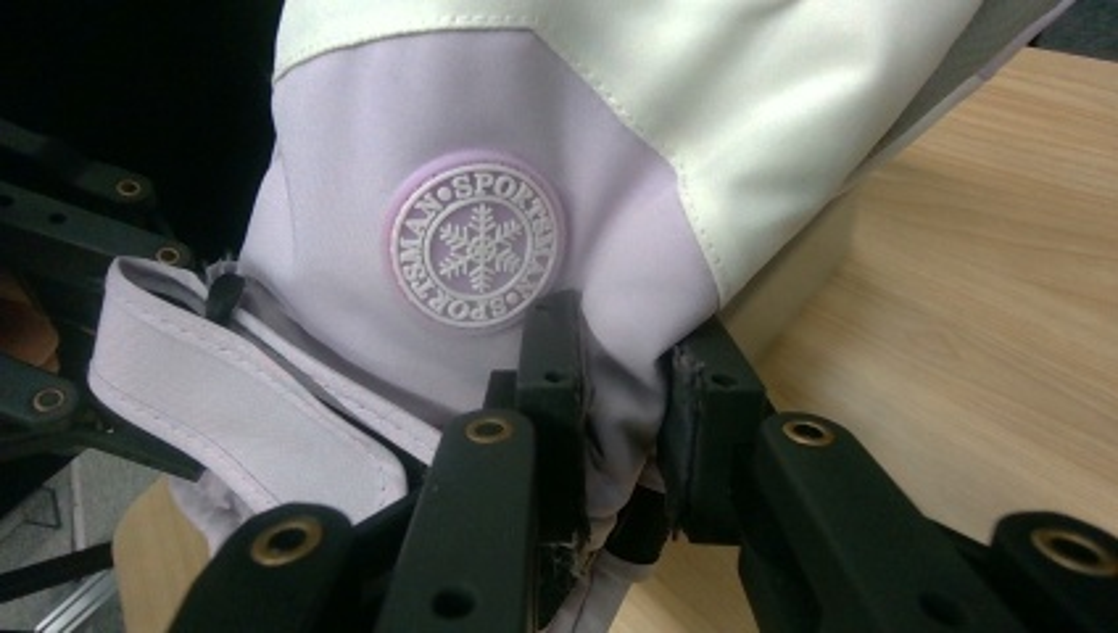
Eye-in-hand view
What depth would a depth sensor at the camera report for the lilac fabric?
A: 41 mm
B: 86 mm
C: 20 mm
B
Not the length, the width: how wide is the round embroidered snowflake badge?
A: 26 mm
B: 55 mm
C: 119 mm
A
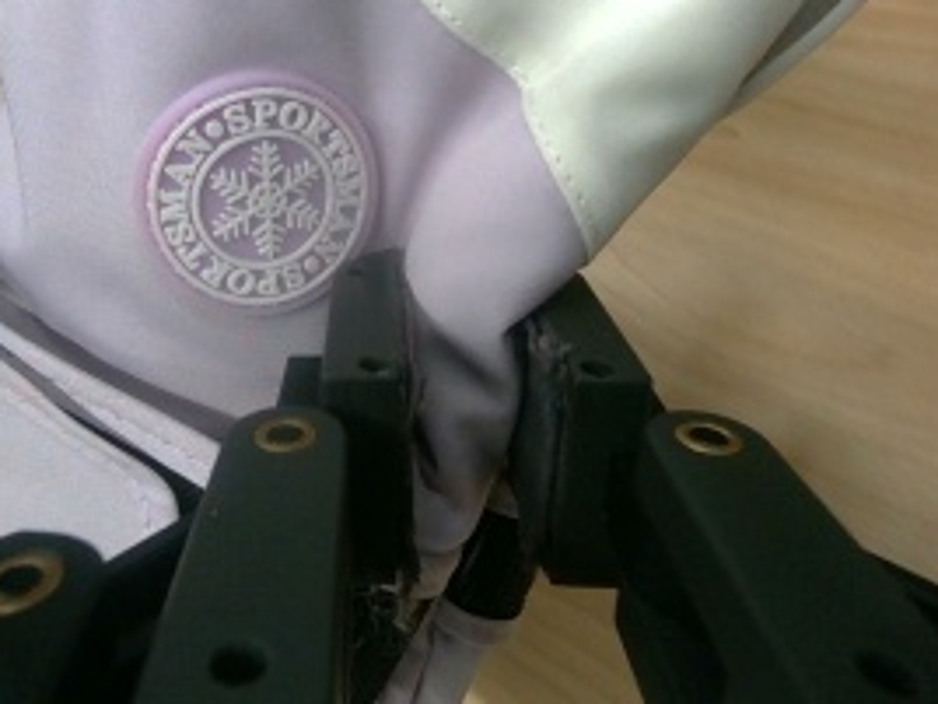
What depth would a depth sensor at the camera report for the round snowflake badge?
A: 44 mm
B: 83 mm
B
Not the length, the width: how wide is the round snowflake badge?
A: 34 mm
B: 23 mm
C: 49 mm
B
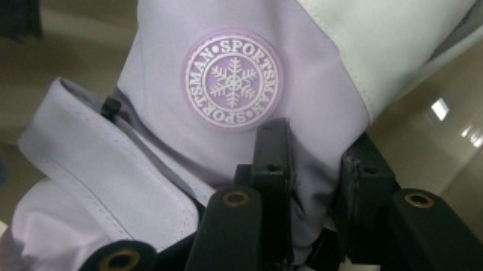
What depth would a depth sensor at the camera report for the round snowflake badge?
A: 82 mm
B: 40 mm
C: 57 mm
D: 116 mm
A
